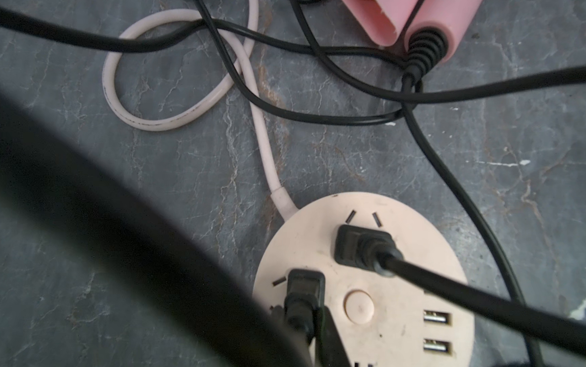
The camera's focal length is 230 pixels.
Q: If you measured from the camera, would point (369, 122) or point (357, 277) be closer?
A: Looks like point (357, 277).
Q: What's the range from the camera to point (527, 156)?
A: That's 14.3 cm.
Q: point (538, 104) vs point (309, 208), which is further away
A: I'd go with point (538, 104).
